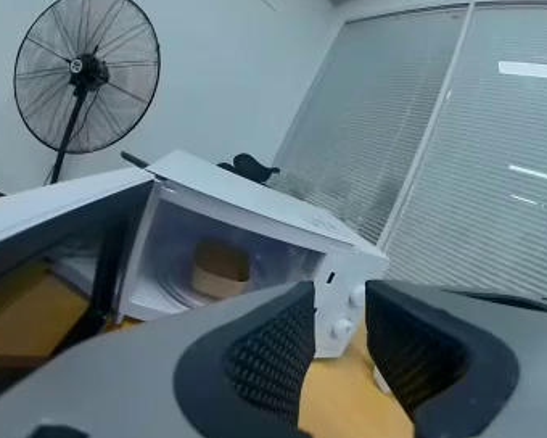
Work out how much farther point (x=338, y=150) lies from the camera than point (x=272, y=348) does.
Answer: The depth gap between point (x=272, y=348) and the farther point (x=338, y=150) is 129 cm.
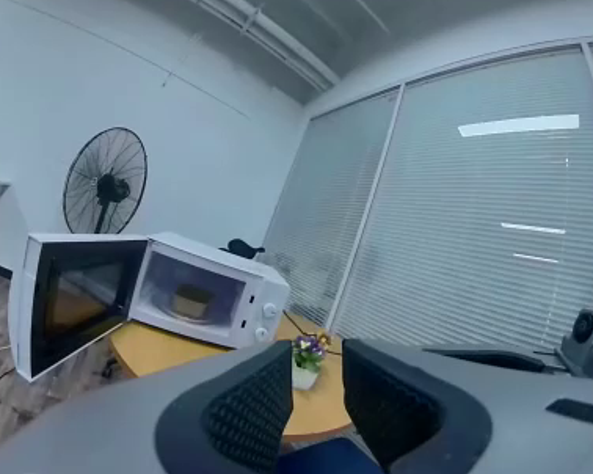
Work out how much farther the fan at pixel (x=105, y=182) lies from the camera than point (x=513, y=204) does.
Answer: The depth gap between point (x=513, y=204) and the farther fan at pixel (x=105, y=182) is 61 cm.
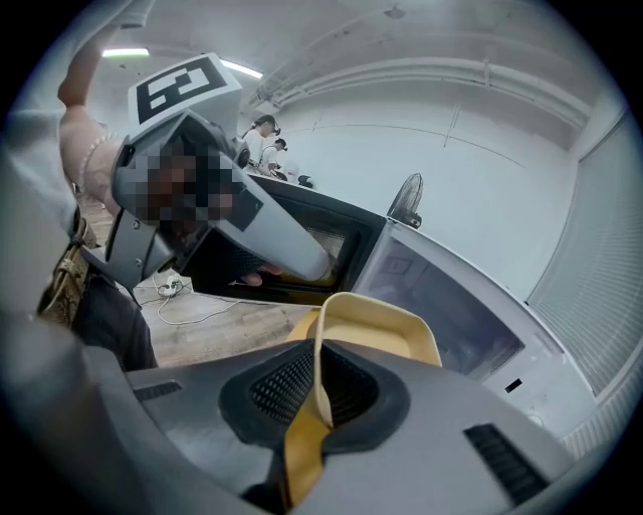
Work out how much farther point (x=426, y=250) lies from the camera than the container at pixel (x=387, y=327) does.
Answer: The depth gap between the container at pixel (x=387, y=327) and the farther point (x=426, y=250) is 5 cm.
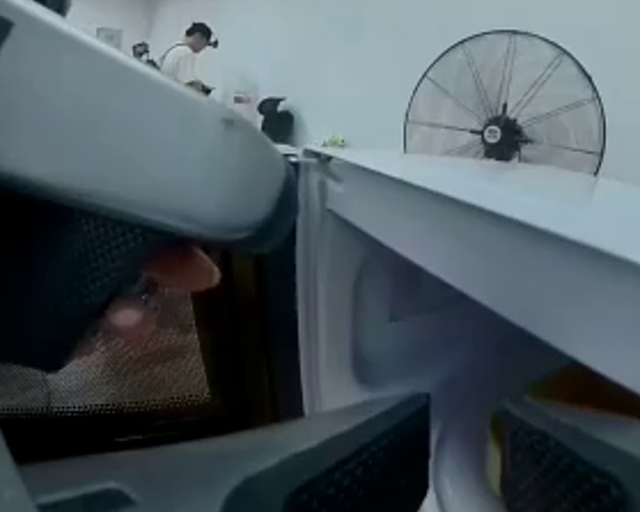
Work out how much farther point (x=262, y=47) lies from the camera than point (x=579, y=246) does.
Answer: The depth gap between point (x=579, y=246) and the farther point (x=262, y=47) is 275 cm.
